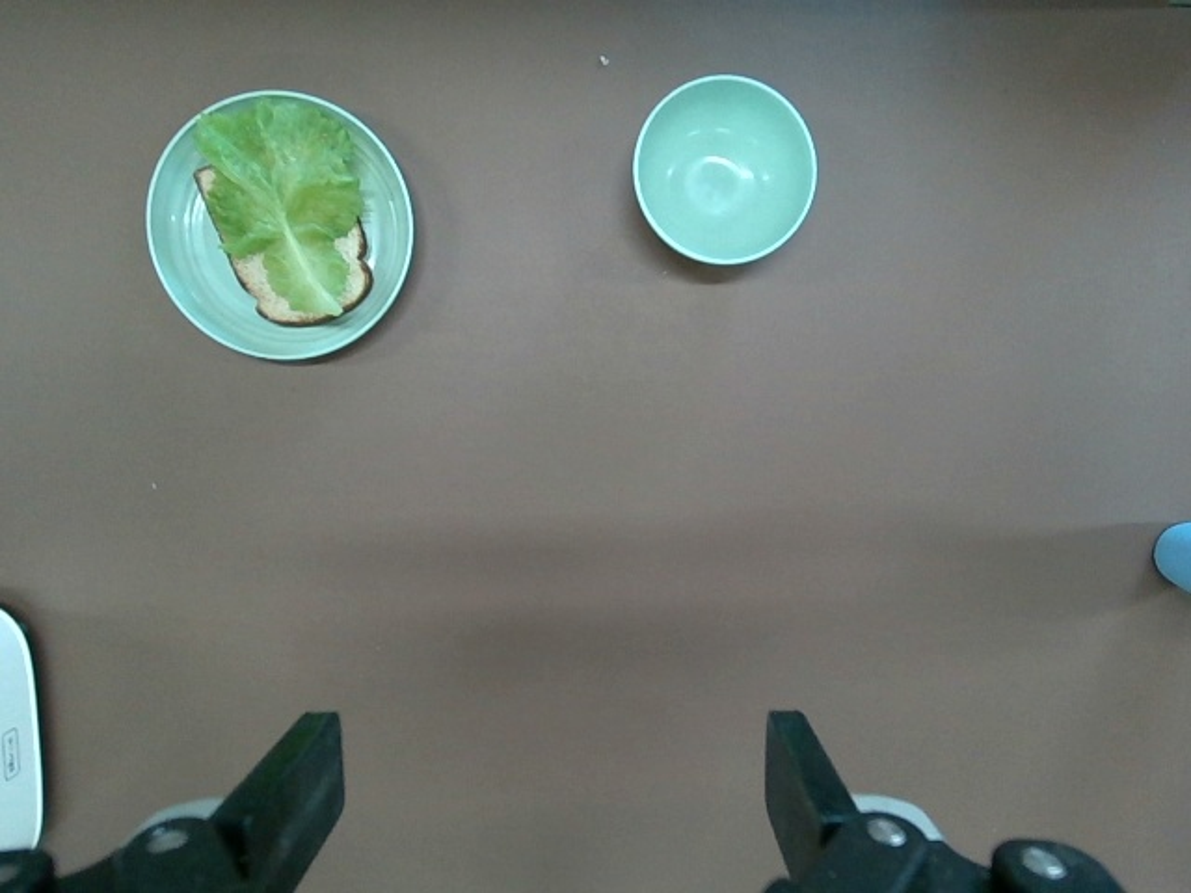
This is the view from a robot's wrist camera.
[INFO] true width of the green bowl seen at (726, 166): 13.5 cm
[INFO] depth at the green bowl seen at (726, 166): 55.9 cm
